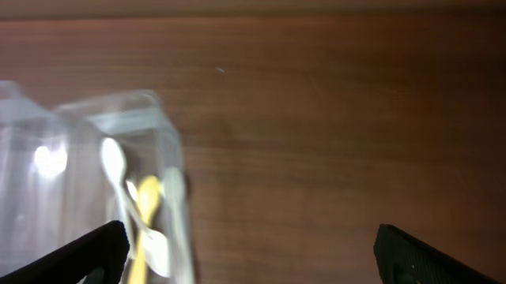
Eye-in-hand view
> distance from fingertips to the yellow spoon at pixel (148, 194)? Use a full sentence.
Distance from the claw tips to the yellow spoon at pixel (148, 194) is estimated at 0.295 m.
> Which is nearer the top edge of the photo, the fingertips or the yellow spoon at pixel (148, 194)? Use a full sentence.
The yellow spoon at pixel (148, 194) is closer to the top edge than the fingertips.
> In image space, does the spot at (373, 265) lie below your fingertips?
Yes.
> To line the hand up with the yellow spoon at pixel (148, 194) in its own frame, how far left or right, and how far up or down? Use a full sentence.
To center the yellow spoon at pixel (148, 194) on the tool axis, the gripper moves 0.142 m left and 0.141 m down.
